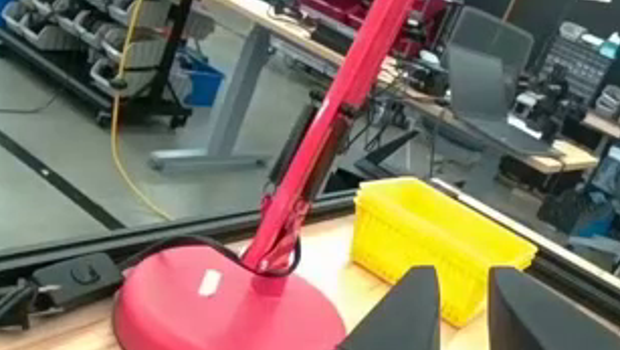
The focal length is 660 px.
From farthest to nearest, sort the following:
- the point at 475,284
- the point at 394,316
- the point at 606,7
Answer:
the point at 606,7
the point at 475,284
the point at 394,316

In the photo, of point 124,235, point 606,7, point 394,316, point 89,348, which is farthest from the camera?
point 606,7

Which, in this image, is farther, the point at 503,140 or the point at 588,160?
the point at 588,160

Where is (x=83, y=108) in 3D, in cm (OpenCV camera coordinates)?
(-103.0, -30.8, 322.3)

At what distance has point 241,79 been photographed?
3.098m

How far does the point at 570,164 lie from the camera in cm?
200.6

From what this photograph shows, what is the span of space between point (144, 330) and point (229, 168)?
111.11 inches

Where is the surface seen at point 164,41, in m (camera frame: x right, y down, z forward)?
(-0.636, -0.597, 3.072)

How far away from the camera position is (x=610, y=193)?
11.565 feet

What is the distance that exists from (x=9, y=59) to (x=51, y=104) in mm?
513

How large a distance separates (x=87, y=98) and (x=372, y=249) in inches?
109.81

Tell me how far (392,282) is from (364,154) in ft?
3.267

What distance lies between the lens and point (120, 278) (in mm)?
432

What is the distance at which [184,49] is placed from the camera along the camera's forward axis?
327.0 centimetres

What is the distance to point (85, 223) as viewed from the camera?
89.37 inches

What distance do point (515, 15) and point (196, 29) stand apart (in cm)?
272.3

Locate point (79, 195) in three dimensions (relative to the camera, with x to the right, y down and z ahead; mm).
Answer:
(-794, 73, 2435)

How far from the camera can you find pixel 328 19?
9.178 ft

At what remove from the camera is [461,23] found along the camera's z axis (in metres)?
3.690

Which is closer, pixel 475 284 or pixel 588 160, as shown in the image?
pixel 475 284

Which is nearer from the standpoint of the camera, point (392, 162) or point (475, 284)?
point (475, 284)

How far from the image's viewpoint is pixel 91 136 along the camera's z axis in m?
2.956

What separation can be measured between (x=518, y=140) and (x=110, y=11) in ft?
6.148
